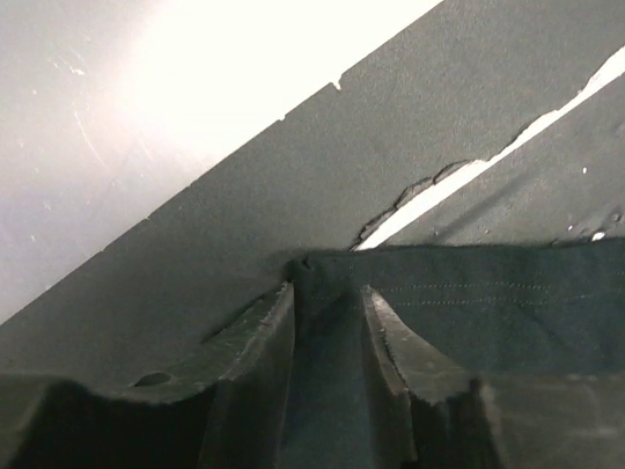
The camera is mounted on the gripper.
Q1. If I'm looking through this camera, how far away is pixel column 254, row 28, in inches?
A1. Approximately 5.7 in.

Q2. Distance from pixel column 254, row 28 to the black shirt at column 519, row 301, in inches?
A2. Close to 5.4 in.

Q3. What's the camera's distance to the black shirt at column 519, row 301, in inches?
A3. 6.7 in from the camera.

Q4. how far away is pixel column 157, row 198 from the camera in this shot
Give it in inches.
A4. Its depth is about 6.0 in.

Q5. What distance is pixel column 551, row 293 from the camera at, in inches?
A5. Roughly 6.8 in from the viewpoint.

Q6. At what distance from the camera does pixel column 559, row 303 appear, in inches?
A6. Around 6.8 in.

